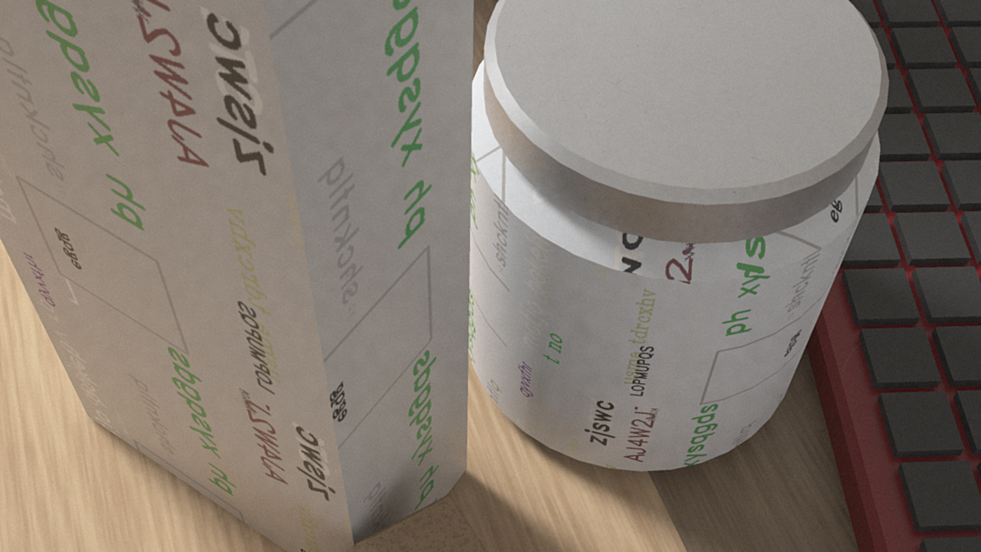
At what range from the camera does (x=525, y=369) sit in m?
0.26

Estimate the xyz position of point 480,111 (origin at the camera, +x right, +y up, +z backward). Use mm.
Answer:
(-2, 34, -240)

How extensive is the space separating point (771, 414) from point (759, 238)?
0.265 ft

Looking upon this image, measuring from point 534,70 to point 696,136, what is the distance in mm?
34

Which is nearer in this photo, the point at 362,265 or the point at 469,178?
the point at 362,265

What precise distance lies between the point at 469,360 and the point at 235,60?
17.4cm

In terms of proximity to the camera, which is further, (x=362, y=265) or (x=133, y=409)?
(x=133, y=409)

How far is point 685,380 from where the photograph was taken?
0.25 metres

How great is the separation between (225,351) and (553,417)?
0.302ft

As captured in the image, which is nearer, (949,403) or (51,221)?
(51,221)

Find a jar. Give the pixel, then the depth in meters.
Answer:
(662,213), 0.208 meters

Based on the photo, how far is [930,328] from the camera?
297 mm

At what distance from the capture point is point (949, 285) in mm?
302

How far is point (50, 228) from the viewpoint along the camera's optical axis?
0.21m

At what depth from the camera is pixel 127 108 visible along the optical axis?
16.2 cm

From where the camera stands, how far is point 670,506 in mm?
280

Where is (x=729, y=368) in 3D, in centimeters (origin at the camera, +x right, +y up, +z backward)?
(5.1, -2.0, -24.6)

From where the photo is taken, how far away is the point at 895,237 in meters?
0.32
